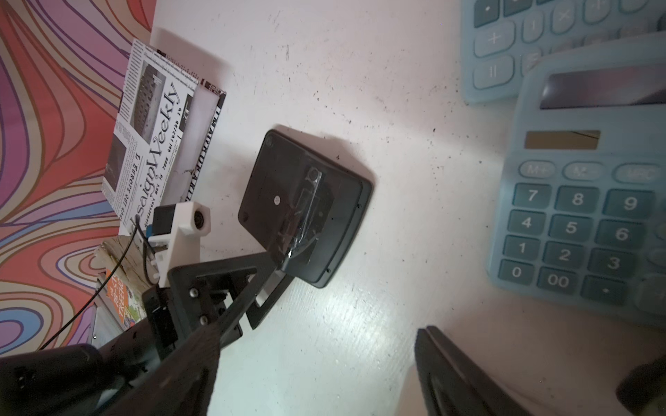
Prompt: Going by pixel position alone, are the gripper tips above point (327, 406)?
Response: yep

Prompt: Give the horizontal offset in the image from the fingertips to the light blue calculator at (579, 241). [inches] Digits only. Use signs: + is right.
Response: 6.4

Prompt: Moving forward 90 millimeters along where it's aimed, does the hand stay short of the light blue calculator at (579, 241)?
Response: nope

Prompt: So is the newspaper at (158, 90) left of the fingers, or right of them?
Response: left

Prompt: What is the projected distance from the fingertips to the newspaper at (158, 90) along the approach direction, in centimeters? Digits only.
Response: 28.8

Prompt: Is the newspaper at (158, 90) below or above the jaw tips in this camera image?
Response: above

